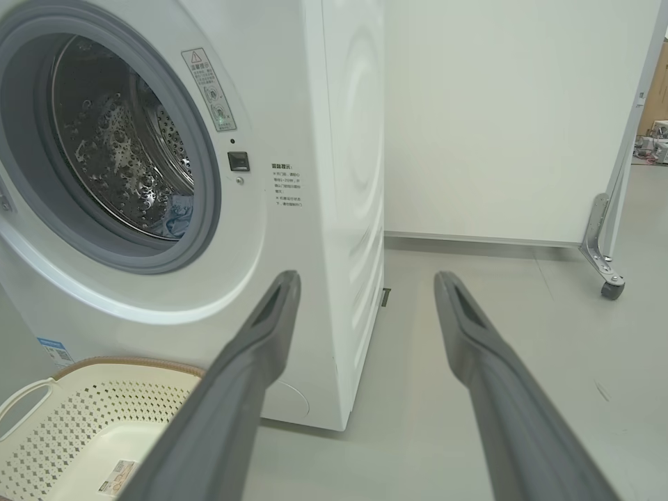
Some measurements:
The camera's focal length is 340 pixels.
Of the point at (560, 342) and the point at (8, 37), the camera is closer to the point at (8, 37).
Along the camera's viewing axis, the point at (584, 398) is 22.1 in out.
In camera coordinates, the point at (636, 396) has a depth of 21.7 in.
